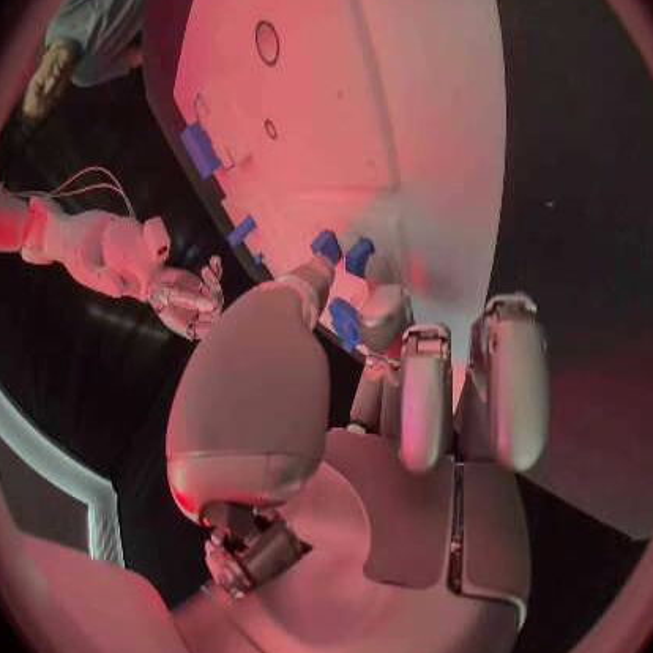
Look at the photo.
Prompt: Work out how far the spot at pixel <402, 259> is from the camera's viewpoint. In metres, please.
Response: Roughly 0.124 m

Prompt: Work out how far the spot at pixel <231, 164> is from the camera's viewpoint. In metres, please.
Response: Roughly 0.171 m

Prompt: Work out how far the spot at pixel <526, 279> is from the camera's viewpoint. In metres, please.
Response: Roughly 0.074 m

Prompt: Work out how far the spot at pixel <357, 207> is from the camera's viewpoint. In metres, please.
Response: Roughly 0.123 m

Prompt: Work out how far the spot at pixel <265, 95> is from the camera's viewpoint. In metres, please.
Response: Roughly 0.102 m

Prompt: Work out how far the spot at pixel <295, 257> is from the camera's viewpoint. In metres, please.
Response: Roughly 0.249 m

